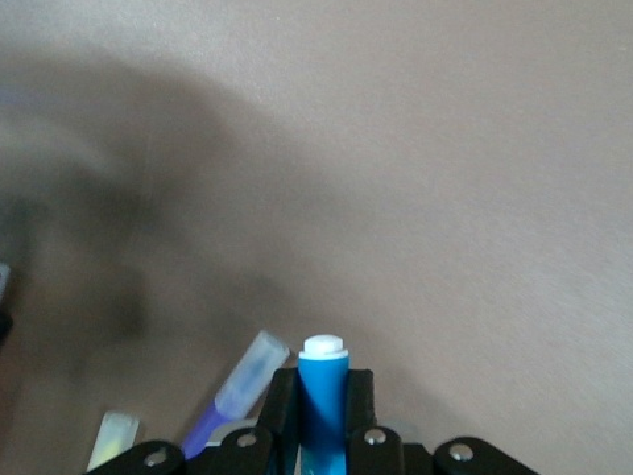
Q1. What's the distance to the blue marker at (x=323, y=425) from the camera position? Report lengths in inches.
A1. 5.8 in

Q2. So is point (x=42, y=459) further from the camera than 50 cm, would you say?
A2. No

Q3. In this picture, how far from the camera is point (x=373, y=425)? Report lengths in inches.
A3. 4.9 in

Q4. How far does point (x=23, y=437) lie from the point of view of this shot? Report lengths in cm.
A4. 24.4 cm

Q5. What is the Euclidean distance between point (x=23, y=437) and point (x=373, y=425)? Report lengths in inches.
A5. 7.6 in

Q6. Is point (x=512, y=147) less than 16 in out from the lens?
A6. Yes

